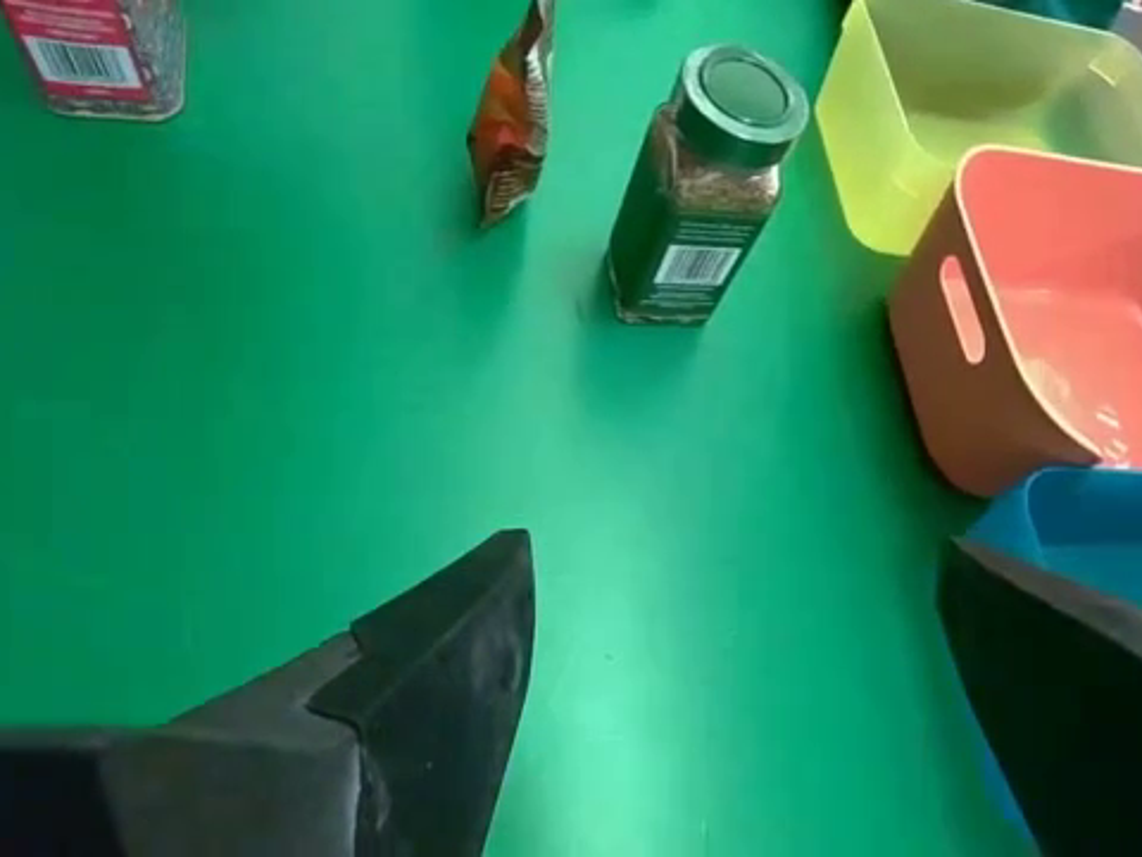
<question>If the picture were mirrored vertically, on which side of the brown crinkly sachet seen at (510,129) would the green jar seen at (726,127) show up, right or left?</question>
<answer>Right</answer>
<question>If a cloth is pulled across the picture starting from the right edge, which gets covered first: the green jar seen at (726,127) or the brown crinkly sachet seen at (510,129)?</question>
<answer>The green jar</answer>
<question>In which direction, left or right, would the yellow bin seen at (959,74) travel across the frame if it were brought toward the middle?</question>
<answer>Left</answer>
